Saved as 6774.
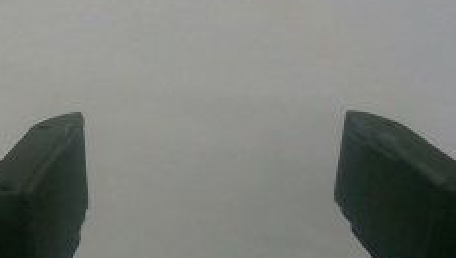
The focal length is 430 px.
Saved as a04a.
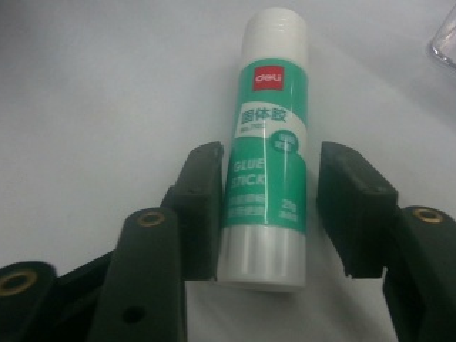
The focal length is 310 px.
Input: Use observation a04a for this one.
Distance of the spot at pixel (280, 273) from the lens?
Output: 7.1 cm
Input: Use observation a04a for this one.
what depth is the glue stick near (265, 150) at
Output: 8.7 cm
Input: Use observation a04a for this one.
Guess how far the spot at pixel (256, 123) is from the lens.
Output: 9.3 cm
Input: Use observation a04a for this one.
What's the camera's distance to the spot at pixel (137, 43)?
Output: 14.2 cm
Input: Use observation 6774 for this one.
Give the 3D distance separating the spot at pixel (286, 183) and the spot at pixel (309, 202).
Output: 1.1 cm
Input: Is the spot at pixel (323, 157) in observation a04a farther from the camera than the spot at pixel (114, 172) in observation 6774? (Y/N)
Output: N
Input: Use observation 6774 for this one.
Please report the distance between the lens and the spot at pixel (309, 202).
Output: 16.3 cm
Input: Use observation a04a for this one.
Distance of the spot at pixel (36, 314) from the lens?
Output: 5.1 cm
